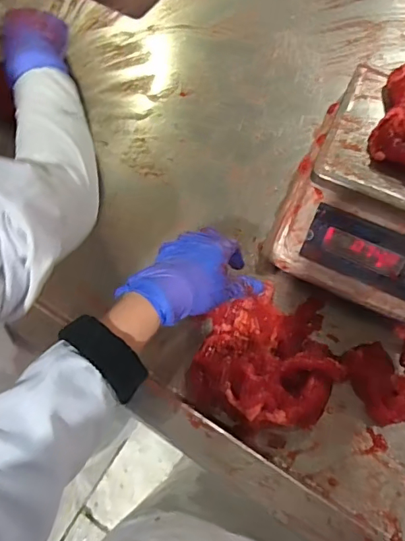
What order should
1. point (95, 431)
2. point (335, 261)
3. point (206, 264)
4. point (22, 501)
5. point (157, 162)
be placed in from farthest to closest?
point (157, 162) → point (335, 261) → point (206, 264) → point (95, 431) → point (22, 501)

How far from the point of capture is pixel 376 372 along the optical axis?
553mm

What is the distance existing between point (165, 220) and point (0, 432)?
14.06 inches

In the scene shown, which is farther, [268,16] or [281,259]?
[268,16]

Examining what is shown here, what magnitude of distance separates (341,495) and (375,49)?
24.71 inches

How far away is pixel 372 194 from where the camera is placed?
48.5cm

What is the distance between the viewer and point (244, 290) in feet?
1.603

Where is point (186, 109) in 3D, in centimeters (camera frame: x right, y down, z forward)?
(-2.4, -24.5, 70.7)

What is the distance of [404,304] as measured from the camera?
542mm

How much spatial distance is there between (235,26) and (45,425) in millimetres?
672

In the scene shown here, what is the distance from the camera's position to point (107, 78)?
71.9cm

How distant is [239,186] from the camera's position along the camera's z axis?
66.1cm

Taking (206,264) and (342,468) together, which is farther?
(342,468)

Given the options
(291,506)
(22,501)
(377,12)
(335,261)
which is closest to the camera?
(22,501)

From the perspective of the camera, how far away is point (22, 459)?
342 millimetres

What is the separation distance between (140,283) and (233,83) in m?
0.436

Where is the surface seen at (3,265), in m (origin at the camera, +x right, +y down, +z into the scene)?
(-0.144, -0.005, 0.351)

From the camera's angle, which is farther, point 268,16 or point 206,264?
point 268,16

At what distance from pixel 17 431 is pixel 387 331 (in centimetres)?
42.3

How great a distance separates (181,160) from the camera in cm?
68.0

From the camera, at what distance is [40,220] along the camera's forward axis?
1.183 ft

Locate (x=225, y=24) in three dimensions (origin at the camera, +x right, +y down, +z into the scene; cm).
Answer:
(3.8, -40.8, 75.7)

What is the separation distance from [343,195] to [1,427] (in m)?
0.378
